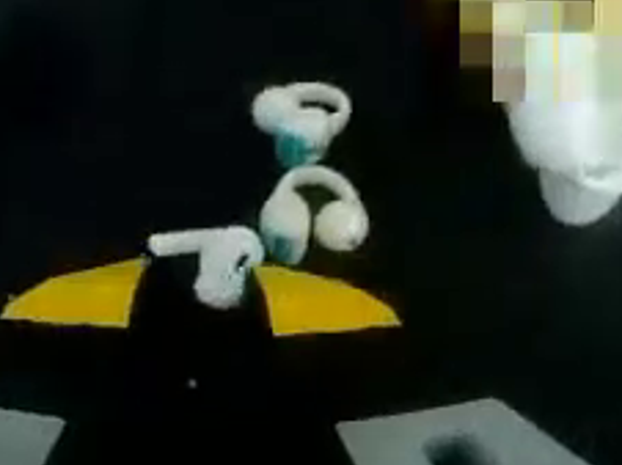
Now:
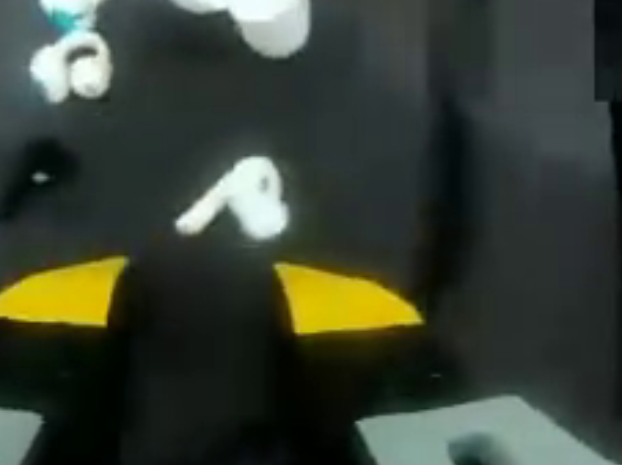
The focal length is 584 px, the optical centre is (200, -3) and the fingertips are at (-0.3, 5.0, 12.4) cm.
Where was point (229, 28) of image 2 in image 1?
[531, 188]
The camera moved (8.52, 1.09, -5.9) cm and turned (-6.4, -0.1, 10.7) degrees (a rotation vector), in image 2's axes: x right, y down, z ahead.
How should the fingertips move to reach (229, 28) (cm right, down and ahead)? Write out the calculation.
Match in image 1: (531, 188)
Lens distortion: too large to triangulate
Depth by eye ~ 19.8 cm
Right of the camera = (x - centre x) * depth / focal length = (229 - 200) * 19.8 / 584 = 1.0 cm
Down from the camera = (y - centre y) * depth / focal length = (28 - (-3)) * 19.8 / 584 = 1.1 cm
From the fingertips = (right, down, depth) - fingertips = (1.0, 1.1, 19.8) - (-0.3, 5.0, 12.4) = (1.3, -3.9, 7.4) cm
Between the fingers? no
